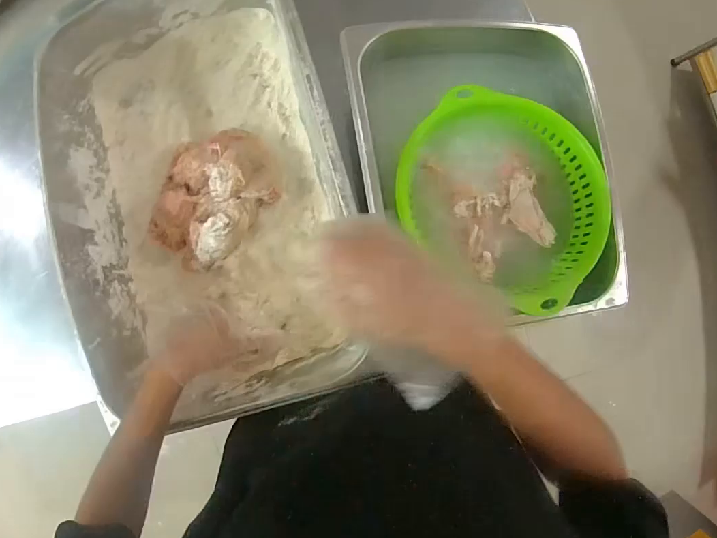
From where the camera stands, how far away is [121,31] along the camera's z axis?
0.425 meters

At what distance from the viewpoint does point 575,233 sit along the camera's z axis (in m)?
0.432

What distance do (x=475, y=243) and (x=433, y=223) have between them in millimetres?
50

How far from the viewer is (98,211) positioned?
1.487 feet

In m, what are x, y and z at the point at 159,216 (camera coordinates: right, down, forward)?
(-0.254, -0.073, 0.490)

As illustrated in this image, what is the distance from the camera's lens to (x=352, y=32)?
0.377 metres

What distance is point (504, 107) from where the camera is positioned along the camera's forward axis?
41.2 cm

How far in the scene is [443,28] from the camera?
37.3cm

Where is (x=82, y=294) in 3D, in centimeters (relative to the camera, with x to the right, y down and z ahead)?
(-30.3, 1.8, 38.7)

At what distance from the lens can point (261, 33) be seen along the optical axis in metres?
0.502

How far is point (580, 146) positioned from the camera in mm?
393

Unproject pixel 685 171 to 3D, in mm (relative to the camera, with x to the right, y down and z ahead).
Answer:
(1225, -427, 1202)

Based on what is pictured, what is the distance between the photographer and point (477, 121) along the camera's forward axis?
42.1 cm

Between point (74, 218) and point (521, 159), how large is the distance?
1.684 ft
